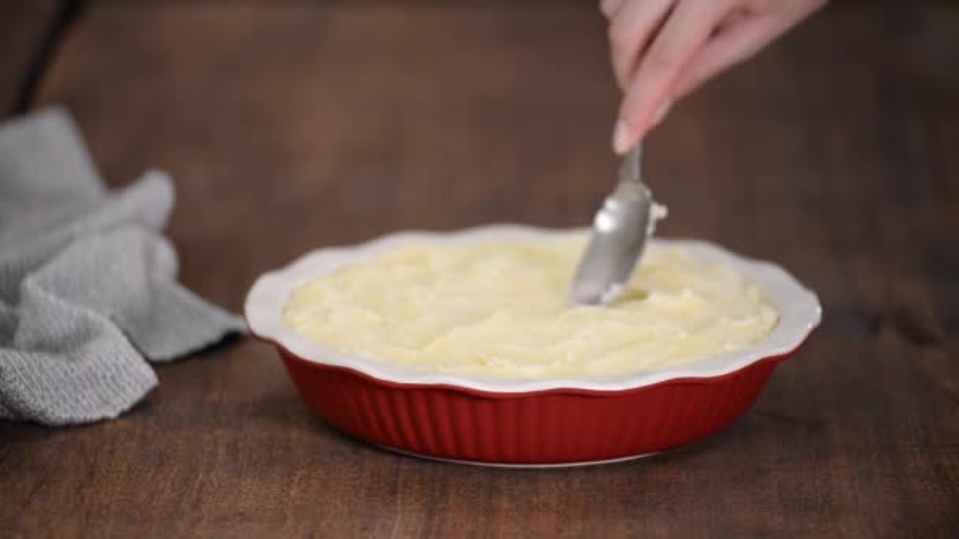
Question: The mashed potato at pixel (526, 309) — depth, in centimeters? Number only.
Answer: 96.7

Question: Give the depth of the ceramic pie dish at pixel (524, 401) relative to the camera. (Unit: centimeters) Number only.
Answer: 86.8

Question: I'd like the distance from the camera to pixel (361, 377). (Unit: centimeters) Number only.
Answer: 88.5

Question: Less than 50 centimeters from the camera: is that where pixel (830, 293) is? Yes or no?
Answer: No

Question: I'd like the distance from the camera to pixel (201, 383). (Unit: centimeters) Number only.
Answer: 102.9

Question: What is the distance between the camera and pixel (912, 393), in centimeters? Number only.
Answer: 101.2

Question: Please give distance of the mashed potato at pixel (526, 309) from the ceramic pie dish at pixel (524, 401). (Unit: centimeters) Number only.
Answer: 10.7

